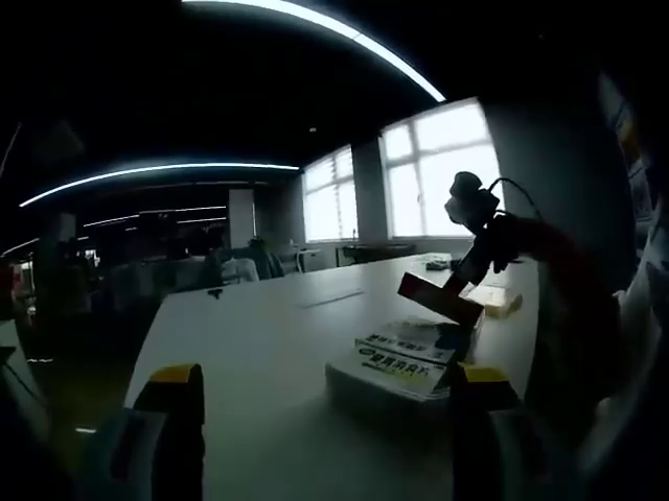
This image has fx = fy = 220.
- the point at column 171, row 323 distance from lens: 51 centimeters
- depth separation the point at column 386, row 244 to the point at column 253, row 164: 75 centimeters
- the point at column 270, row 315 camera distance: 59 centimeters
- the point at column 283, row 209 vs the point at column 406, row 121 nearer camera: the point at column 406, row 121
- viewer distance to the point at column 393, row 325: 32 centimeters
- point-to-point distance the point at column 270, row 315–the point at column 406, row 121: 330 centimeters
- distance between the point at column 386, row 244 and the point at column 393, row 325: 308 centimeters
